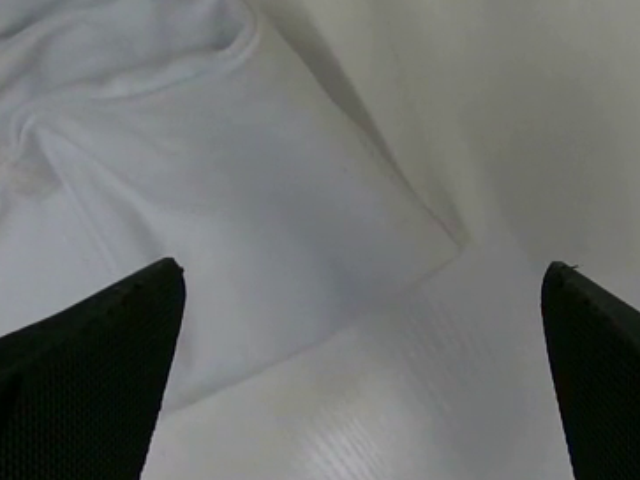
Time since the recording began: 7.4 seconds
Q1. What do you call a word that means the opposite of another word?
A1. An antonym

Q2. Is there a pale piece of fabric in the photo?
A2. Yes, a pale piece of fabric lies on the surface.

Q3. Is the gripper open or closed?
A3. It is open.

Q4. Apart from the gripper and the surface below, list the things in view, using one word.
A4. Cloth

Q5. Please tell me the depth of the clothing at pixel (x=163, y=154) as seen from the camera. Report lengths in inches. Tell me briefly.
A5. 9.5 inches.

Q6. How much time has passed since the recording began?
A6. It has been 7.4 seconds since the recording began.

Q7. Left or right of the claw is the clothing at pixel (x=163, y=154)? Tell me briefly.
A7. left

